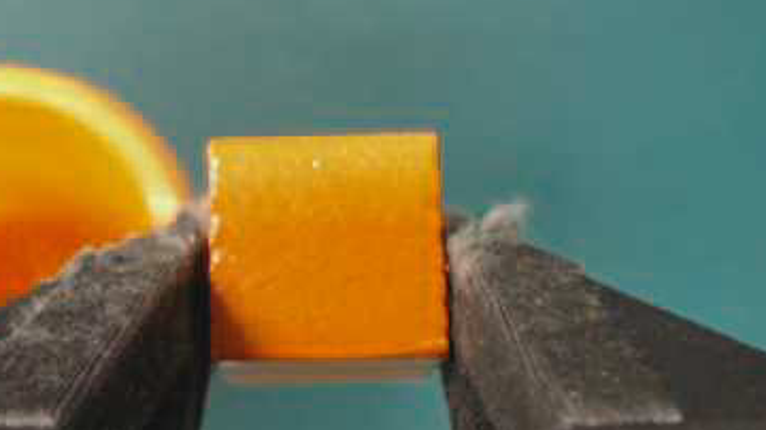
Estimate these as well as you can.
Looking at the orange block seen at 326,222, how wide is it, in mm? 25 millimetres
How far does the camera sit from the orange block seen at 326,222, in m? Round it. 0.15 metres
